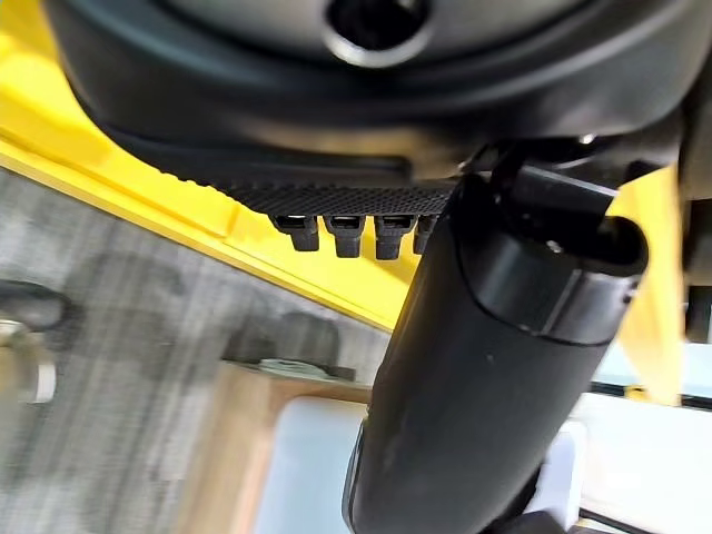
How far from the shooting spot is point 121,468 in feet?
1.718

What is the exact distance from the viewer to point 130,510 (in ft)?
1.748

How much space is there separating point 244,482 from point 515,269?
0.556 meters

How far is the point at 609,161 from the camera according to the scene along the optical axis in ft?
0.198

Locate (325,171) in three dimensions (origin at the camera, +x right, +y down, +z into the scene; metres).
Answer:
(-0.009, -0.021, 0.064)

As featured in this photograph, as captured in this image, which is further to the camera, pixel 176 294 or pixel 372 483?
pixel 176 294

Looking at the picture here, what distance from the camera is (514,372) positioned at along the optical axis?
0.070m

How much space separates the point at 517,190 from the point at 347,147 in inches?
1.28

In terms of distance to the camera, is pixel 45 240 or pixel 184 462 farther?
pixel 184 462

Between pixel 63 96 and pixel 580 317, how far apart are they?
13.36 inches

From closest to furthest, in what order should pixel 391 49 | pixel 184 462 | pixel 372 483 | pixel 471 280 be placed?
pixel 391 49 → pixel 471 280 → pixel 372 483 → pixel 184 462

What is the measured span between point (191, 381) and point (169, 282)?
0.178 meters

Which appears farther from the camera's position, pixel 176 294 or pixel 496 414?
pixel 176 294

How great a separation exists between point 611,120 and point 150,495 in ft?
2.439

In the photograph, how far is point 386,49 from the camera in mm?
46

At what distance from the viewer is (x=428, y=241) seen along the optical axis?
7.6 centimetres

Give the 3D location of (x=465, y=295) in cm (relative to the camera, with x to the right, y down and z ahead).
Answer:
(1.9, 0.3, 6.8)

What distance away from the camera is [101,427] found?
0.507 m

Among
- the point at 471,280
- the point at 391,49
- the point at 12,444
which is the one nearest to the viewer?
the point at 391,49

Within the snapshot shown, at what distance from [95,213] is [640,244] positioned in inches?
25.25

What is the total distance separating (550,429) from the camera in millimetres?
76

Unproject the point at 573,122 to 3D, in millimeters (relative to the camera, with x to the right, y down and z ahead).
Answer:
(32, -25, 53)

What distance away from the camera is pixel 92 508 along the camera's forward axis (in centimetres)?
50.0
